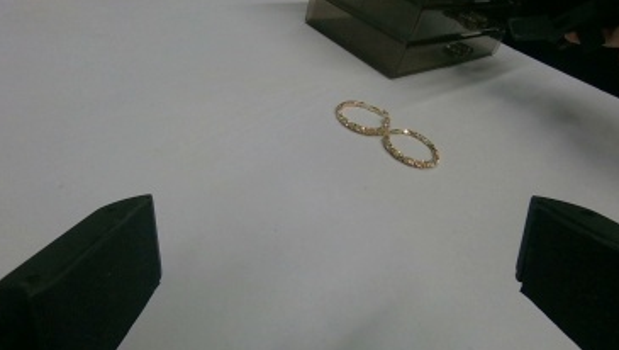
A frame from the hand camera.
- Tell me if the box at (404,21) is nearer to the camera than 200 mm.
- nope
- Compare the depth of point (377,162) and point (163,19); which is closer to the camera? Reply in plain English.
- Looks like point (377,162).
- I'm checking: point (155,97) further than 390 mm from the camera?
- nope
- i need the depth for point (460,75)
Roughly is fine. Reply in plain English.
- About 416 mm from the camera.
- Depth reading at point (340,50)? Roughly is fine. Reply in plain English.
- Approximately 383 mm.
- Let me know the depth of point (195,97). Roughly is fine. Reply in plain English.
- Its depth is about 260 mm.
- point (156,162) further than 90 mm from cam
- yep
